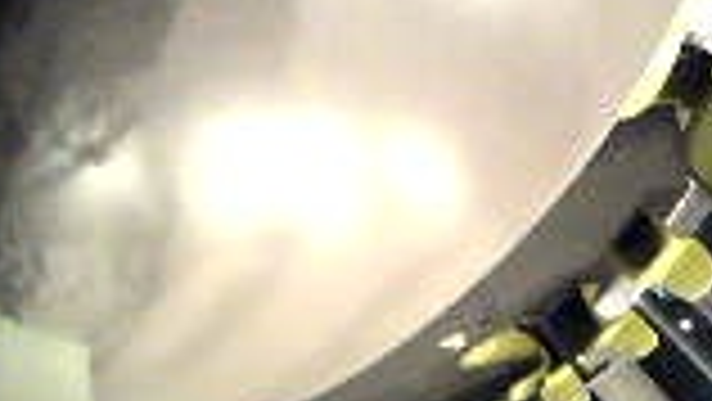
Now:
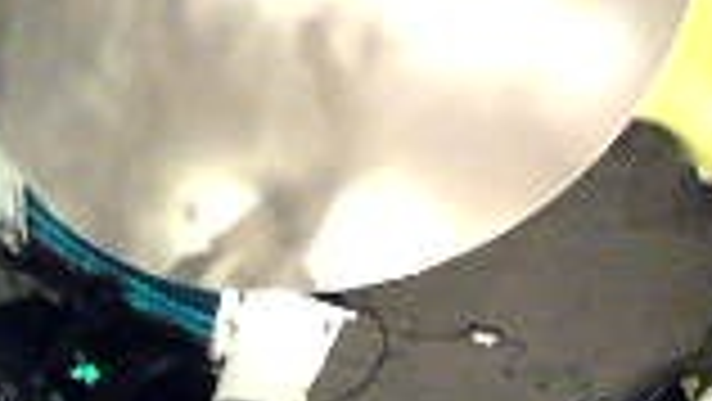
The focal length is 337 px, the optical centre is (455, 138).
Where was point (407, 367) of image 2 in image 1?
hidden
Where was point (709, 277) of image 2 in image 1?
[609, 199]
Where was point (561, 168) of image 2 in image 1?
[409, 318]
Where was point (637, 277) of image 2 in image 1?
hidden
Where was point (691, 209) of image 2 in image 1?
hidden
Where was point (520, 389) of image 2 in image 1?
hidden
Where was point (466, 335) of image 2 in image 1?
hidden
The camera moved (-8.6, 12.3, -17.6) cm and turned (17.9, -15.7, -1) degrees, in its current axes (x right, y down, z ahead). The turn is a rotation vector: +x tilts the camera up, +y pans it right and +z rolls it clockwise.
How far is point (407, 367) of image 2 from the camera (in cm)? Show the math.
Match in image 1: hidden, so can't triangulate
Estimated depth ≈ 126.7 cm
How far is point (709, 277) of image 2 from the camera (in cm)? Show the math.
Match in image 1: (609, 199)
Lens distortion: too large to triangulate
Estimated depth ≈ 164.3 cm
